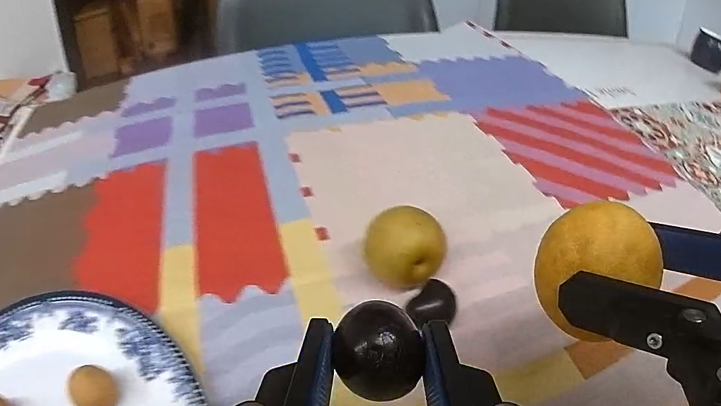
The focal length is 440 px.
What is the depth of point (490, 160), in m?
0.37
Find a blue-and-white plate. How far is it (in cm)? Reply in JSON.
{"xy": [22, 356], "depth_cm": 19.1}
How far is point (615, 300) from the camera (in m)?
0.12
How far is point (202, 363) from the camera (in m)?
0.21
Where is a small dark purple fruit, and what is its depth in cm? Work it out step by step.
Pixel: (435, 302)
Endpoints: (418, 292), (450, 323)
Size in the image = √((450 − 418)² + (323 − 292)²) = 45 px
Physical size ≈ 2.4 cm
Depth = focal length × physical size / size in the image = 440 × 2.4 / 45 = 23.5 cm
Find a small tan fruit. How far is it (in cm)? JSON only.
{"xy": [93, 391], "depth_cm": 17.1}
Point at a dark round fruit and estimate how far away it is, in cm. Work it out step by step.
Pixel: (376, 346)
Endpoints: (340, 377), (415, 326)
Size in the image = √((415 − 340)² + (377 − 326)²) = 91 px
Physical size ≈ 2.3 cm
Depth = focal length × physical size / size in the image = 440 × 2.3 / 91 = 11.1 cm
